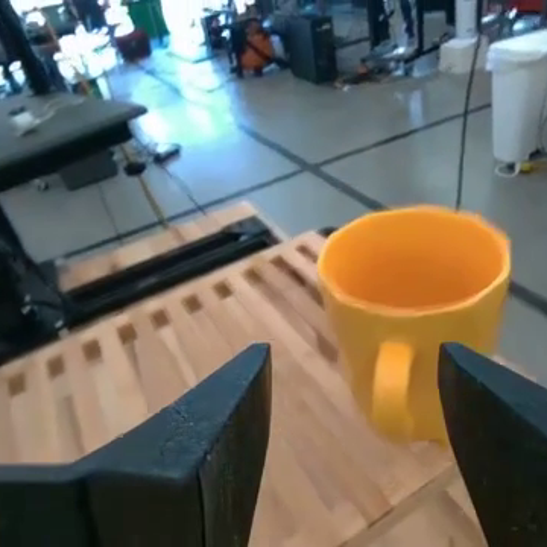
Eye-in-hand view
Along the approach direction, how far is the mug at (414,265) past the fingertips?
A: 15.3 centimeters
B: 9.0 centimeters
A
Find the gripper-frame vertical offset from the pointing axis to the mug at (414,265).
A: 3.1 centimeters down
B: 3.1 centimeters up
A
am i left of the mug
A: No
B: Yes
B
